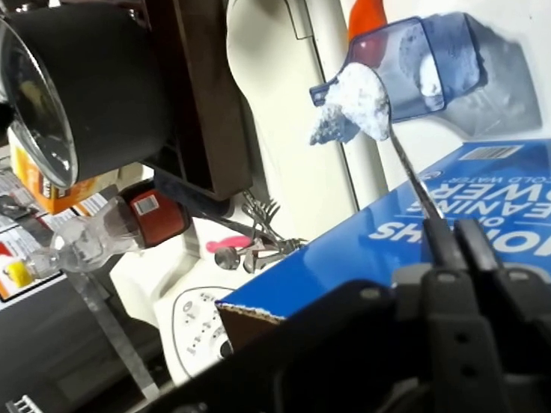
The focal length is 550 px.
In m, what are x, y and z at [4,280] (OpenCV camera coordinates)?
(-0.509, 0.140, 1.142)

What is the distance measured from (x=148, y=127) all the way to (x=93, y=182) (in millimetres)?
363

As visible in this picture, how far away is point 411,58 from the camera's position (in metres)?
0.349

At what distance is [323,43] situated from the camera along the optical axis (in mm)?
495

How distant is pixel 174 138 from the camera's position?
675 millimetres

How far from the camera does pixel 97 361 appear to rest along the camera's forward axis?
126.0cm

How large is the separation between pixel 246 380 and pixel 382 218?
0.234 m

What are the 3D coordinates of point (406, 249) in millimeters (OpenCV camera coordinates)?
(64, 21, 264)

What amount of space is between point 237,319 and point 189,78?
14.77 inches

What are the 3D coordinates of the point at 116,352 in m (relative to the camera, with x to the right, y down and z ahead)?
(-0.340, 0.319, 1.276)

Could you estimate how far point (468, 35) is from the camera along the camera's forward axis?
372 millimetres

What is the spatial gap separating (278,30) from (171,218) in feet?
1.396

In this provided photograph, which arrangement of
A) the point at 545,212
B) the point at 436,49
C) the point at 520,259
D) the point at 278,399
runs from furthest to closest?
1. the point at 436,49
2. the point at 545,212
3. the point at 520,259
4. the point at 278,399

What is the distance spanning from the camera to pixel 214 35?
594mm

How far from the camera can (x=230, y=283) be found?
821mm

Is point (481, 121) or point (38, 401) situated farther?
point (38, 401)

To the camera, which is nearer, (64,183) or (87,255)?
(64,183)

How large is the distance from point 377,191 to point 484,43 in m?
0.192

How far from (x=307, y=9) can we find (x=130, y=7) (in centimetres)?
24.1

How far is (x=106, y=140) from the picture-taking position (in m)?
0.602

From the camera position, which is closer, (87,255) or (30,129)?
(30,129)

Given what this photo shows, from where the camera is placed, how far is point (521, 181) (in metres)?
0.296

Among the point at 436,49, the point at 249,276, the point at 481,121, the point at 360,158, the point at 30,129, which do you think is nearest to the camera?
the point at 436,49
